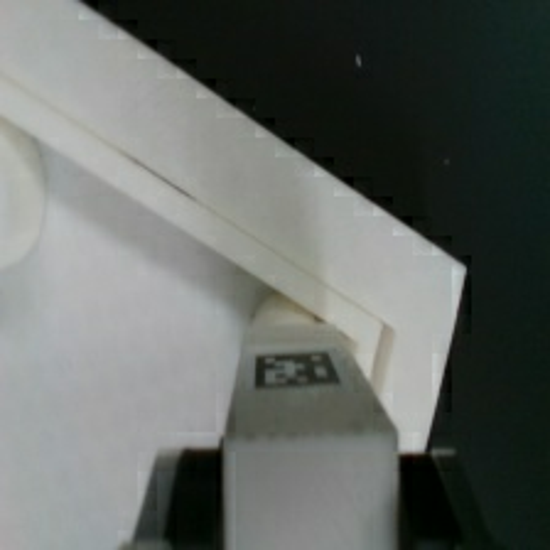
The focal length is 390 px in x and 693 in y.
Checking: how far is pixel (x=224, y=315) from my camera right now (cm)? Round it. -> 16 centimetres from the camera.
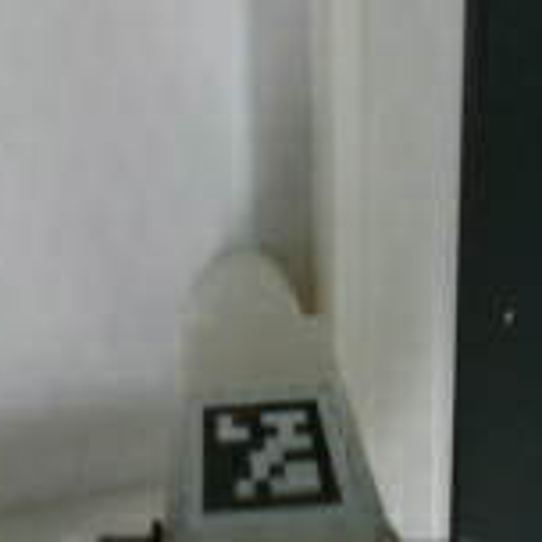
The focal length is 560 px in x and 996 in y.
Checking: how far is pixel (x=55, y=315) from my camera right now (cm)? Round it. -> 14 centimetres from the camera.
